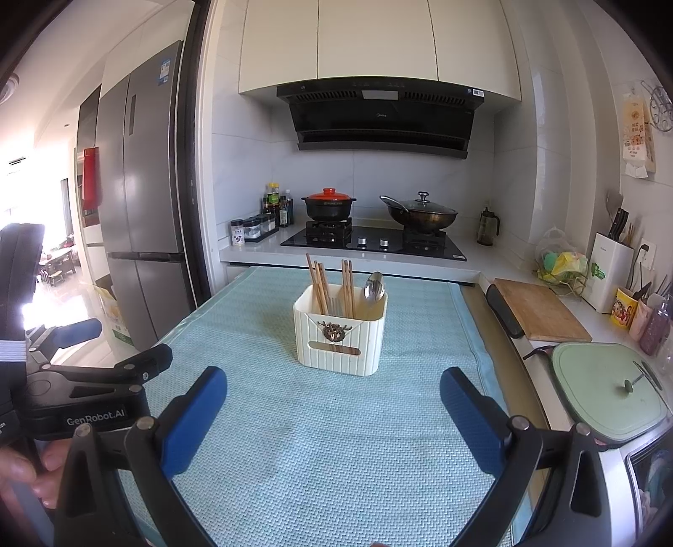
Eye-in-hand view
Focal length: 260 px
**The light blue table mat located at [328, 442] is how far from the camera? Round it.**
34 cm.

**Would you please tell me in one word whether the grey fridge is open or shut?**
Shut

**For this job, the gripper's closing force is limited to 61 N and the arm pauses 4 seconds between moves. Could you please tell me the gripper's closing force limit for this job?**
61 N

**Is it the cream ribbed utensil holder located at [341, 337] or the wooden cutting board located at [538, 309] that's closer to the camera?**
The cream ribbed utensil holder.

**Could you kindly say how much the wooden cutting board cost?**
The photo can't tell me that

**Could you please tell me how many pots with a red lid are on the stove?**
Just one

